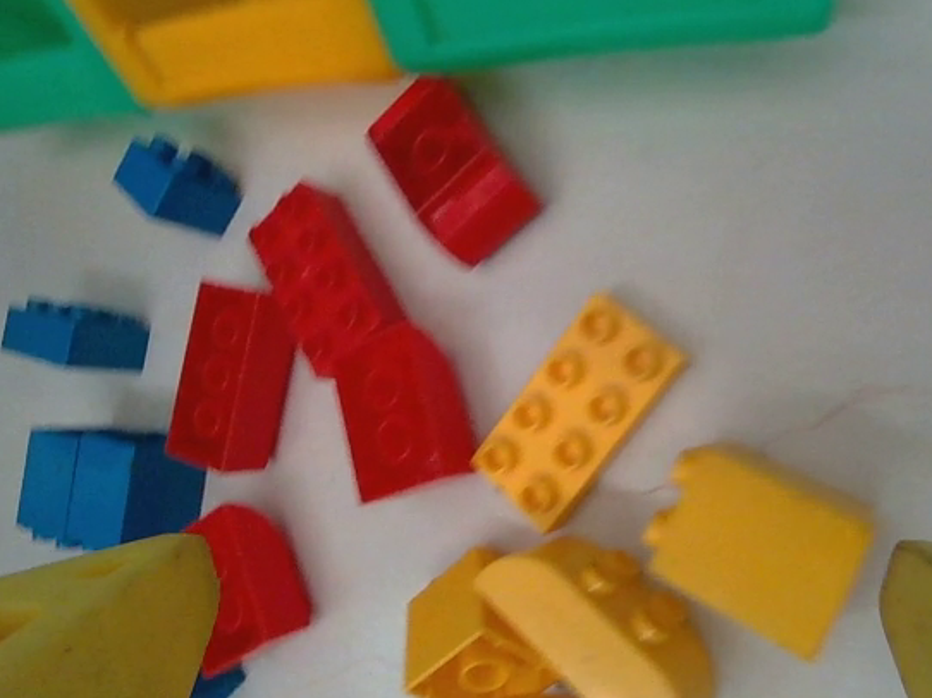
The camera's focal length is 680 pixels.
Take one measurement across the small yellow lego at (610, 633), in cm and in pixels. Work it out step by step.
Physical size: about 3.3 cm
Opposite edges: (562, 680), (657, 588)
Size in the image = sqrt((657 - 562)^2 + (680 - 588)^2) = 132 px
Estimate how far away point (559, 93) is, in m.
0.213
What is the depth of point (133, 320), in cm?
28.5
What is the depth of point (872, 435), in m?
0.164
